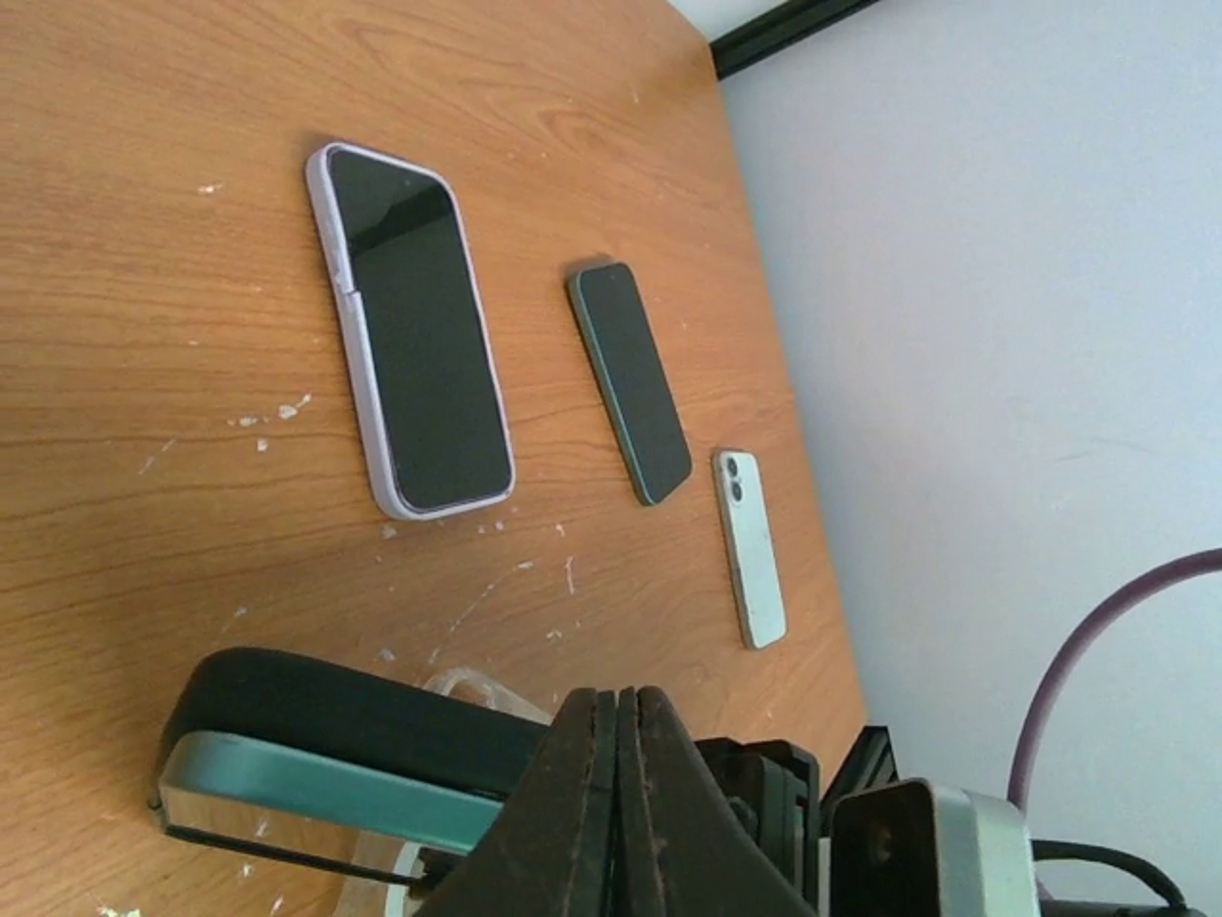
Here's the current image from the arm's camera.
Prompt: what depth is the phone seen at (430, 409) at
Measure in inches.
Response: Roughly 12.0 in

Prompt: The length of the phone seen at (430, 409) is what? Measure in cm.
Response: Roughly 15.4 cm

